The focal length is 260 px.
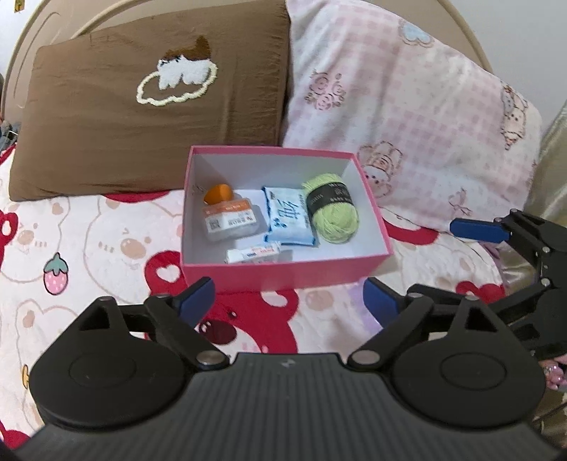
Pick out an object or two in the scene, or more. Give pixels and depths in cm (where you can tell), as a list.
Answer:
- bear-print sheet (88, 248): 36.5 cm
- brown pillow (149, 103): 38.0 cm
- pink blanket (407, 117): 42.5 cm
- clear orange-labelled packet (229, 221)
- small white tube box (253, 254): 38.1 cm
- blue-white tissue pack (288, 216): 45.3 cm

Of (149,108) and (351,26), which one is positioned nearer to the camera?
(351,26)

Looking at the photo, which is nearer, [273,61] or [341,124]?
[273,61]

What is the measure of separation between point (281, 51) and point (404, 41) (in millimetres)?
217

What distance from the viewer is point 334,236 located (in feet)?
1.452

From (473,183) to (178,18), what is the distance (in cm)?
67.7

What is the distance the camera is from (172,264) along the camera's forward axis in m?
0.388

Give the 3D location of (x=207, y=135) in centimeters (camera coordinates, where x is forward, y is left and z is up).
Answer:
(41.3, 13.2, 13.9)

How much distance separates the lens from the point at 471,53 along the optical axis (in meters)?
0.376

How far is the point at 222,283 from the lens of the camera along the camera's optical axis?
1.121 feet

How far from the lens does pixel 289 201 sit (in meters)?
0.478

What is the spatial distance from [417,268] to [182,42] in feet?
1.980

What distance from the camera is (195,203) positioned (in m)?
0.443

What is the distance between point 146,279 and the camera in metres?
0.363

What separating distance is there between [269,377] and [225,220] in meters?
0.378

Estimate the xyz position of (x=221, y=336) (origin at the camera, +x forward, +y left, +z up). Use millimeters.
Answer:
(339, 92, -166)

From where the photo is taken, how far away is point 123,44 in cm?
35.7

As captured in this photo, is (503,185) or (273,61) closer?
(273,61)
